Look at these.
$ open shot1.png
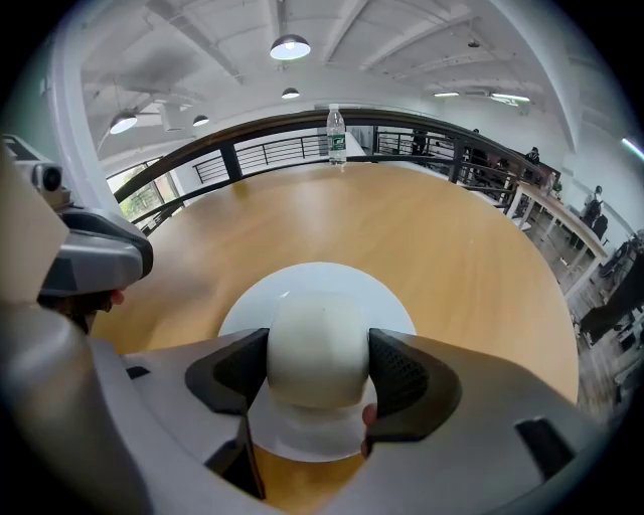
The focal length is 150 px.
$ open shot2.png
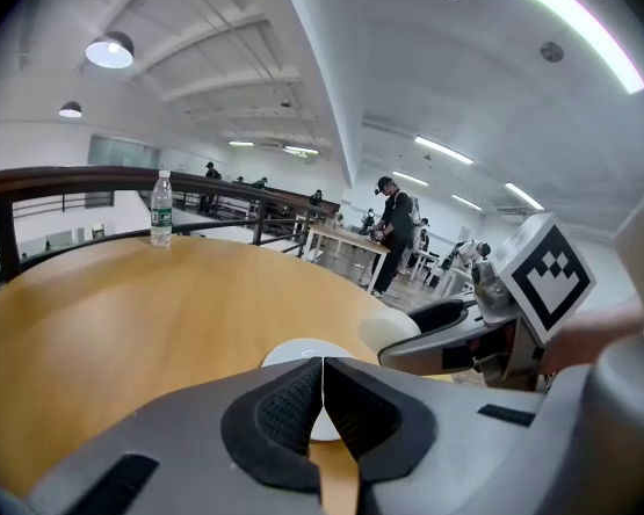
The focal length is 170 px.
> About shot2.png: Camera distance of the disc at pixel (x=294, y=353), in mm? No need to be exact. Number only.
234
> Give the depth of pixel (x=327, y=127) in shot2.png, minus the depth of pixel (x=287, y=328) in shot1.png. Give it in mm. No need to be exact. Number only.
2174
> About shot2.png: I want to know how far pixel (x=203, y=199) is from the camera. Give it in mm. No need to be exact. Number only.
4594
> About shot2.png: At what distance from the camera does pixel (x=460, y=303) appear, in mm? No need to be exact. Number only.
161
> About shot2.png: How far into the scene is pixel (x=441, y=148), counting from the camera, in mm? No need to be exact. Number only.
2847
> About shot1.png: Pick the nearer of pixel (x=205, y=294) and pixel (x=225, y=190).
pixel (x=205, y=294)
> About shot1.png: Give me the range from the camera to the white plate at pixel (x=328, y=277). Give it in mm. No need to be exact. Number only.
148
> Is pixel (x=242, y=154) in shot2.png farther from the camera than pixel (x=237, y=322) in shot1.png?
yes
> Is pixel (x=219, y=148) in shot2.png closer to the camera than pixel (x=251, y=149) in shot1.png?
no
